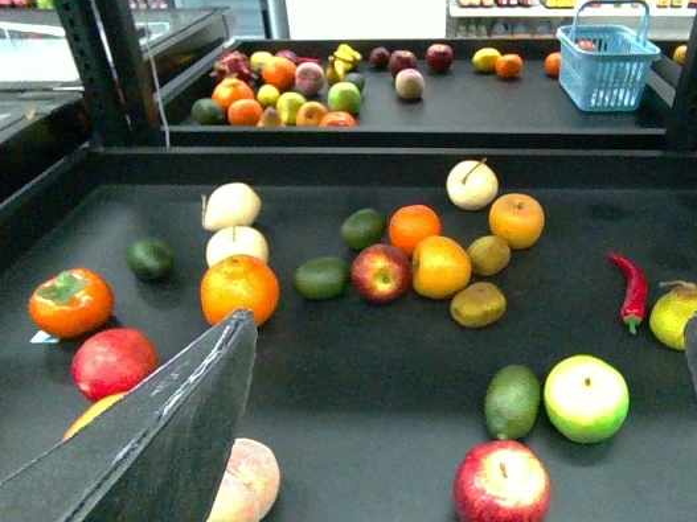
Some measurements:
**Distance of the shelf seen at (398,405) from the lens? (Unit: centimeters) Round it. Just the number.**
58

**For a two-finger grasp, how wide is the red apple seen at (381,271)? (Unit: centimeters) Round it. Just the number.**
8

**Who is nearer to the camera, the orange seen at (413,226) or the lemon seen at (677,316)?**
lemon

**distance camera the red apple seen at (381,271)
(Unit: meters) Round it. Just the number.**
0.69

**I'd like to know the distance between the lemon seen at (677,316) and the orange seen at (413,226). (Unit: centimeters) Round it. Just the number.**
37

